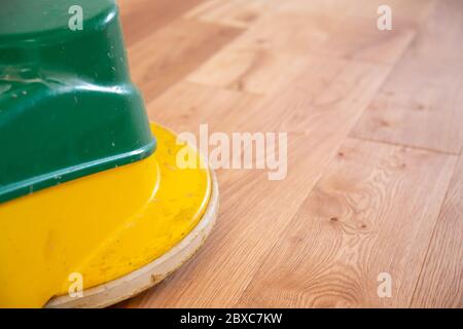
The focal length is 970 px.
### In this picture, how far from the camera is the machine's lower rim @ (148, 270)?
approximately 1.26 m

